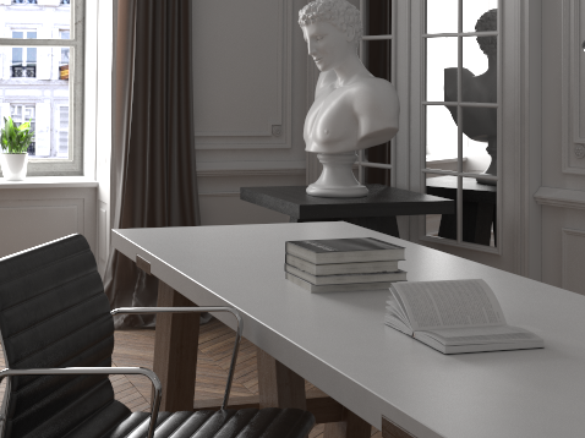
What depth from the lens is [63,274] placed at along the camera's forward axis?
2.38m

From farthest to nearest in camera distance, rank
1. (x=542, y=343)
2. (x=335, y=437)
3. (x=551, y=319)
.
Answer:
(x=335, y=437), (x=551, y=319), (x=542, y=343)

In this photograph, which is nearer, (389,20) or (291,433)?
(291,433)

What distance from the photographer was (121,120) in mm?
5687

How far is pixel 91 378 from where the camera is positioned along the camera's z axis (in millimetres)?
2485

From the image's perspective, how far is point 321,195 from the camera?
499 cm

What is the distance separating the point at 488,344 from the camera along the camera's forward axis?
2.28 metres

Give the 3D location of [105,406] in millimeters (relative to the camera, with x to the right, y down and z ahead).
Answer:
(-431, 428, 2560)

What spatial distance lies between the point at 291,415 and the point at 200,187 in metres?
3.64

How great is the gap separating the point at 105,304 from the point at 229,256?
828 mm

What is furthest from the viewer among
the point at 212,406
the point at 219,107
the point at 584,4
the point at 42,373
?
the point at 219,107

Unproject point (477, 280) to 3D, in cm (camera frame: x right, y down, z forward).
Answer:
(41, 13, 252)

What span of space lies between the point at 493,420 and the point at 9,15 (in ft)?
25.6

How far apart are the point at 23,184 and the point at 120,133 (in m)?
0.67

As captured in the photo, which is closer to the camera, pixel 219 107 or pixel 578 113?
pixel 578 113

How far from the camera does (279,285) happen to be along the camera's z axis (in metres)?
2.90

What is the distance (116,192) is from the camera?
5751mm

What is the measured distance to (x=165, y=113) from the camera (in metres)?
5.79

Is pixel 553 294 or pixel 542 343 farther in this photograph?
pixel 553 294

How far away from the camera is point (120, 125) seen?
18.7 ft

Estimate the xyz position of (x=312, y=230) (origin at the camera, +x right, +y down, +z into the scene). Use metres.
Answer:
(0.07, 0.04, 3.93)

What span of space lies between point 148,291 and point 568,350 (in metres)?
3.70

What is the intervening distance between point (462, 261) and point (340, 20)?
1.89 metres
